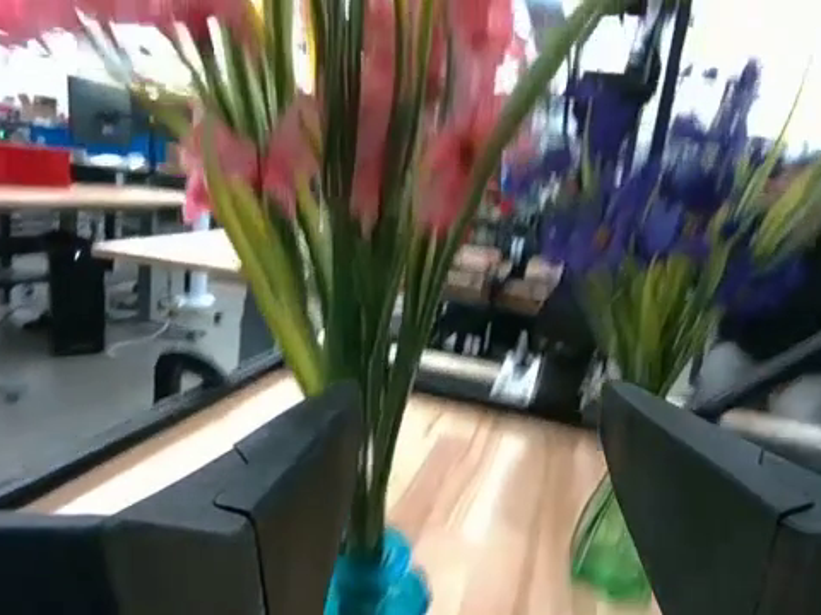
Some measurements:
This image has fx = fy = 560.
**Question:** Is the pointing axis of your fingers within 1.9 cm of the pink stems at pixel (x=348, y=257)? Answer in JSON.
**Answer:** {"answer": false}

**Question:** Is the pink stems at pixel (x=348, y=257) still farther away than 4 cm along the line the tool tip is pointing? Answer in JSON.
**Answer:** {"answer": true}

